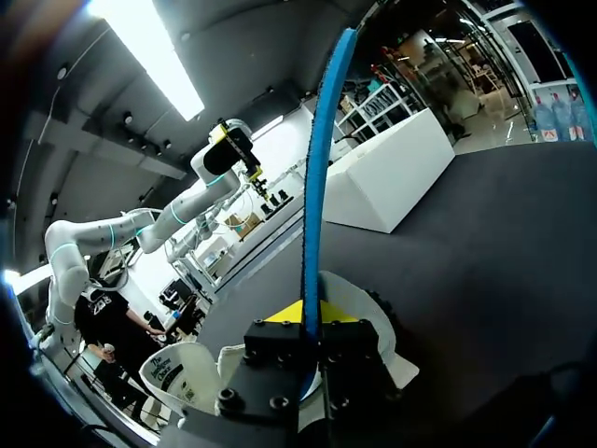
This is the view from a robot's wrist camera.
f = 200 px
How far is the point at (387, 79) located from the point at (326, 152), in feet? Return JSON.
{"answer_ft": 11.0}

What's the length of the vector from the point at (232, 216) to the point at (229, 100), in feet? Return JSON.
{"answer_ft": 8.6}

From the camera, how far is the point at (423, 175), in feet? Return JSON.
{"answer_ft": 1.1}

